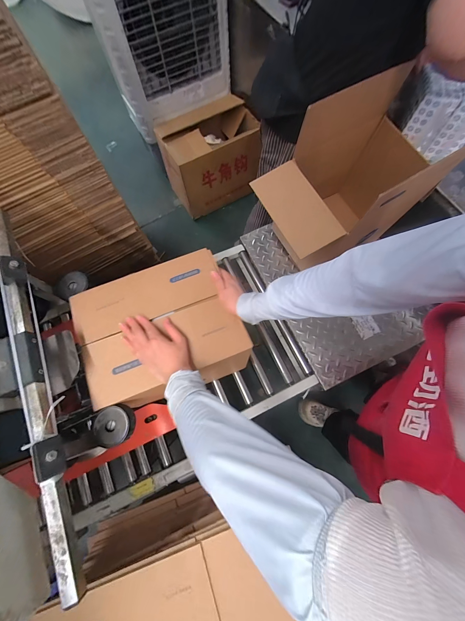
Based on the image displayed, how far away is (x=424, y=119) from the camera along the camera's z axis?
70.0 cm

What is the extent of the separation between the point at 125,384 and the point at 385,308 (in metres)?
0.484

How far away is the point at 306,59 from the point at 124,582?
1235 mm

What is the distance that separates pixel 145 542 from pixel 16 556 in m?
0.390

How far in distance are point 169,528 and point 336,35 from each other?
4.231 feet

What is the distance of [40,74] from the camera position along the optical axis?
1.648 ft

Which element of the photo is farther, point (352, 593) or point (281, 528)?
point (281, 528)

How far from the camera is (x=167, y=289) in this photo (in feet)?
1.826

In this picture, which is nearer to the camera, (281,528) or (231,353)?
(281,528)

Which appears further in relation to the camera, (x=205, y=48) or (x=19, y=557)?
(x=205, y=48)

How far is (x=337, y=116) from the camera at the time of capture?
0.697 meters

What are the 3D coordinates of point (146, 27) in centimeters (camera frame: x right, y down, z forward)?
(-36.8, -120.4, 104.3)

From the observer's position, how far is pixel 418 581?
143mm

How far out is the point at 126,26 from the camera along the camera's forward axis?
1012 millimetres

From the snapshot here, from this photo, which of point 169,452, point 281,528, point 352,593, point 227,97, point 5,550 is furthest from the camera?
point 227,97

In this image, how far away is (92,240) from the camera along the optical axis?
0.918m

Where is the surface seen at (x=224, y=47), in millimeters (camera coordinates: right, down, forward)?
(-43, -1376, 1283)

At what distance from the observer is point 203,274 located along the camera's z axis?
56.0 cm

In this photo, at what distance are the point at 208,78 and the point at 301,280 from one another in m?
1.548

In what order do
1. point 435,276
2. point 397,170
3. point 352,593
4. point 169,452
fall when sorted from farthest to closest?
point 397,170
point 169,452
point 435,276
point 352,593

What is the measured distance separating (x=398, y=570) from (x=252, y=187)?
0.714 meters

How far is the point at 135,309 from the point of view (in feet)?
1.761

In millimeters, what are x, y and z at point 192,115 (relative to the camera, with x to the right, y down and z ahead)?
(-226, -1111, 1394)
